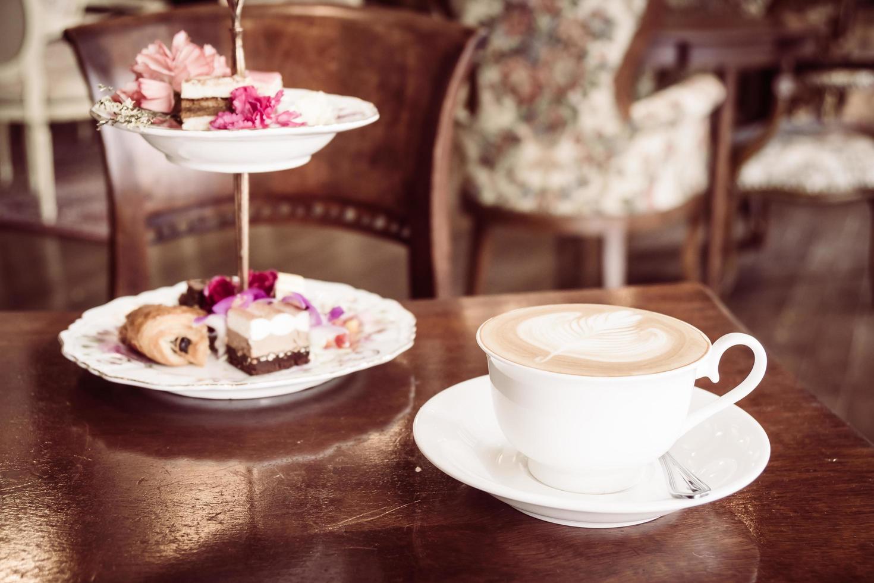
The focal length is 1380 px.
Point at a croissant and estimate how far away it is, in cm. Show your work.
Location: (167, 334)
Edge pixels: (123, 324), (209, 344)
Apparent size = sqrt((209 - 123)^2 + (344 - 324)^2) = 88 px
Physical size: about 4.9 cm
Distance from the camera = focal length * physical size / apparent size = 1380 * 4.9 / 88 = 76.8 cm
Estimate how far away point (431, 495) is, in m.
0.646
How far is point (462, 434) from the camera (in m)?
0.657
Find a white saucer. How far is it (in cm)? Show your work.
Location: (512, 483)
Edge pixels: (420, 449), (758, 473)
Apparent size = sqrt((758 - 420)^2 + (473 - 449)^2) = 339 px
Physical size: about 15.7 cm
Distance from the camera = focal length * physical size / apparent size = 1380 * 15.7 / 339 = 63.9 cm
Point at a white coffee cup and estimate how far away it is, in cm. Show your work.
Location: (604, 414)
Edge pixels: (505, 433), (760, 380)
Apparent size = sqrt((760 - 505)^2 + (433 - 380)^2) = 260 px
Physical size: about 11.5 cm
Distance from the camera = focal length * physical size / apparent size = 1380 * 11.5 / 260 = 61.0 cm
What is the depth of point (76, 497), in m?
0.650
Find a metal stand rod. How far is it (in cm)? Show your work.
Location: (242, 226)
Edge pixels: (241, 173), (243, 290)
Apparent size = sqrt((243 - 241)^2 + (290 - 173)^2) = 117 px
Physical size: about 6.7 cm
Distance from the camera = focal length * physical size / apparent size = 1380 * 6.7 / 117 = 79.0 cm
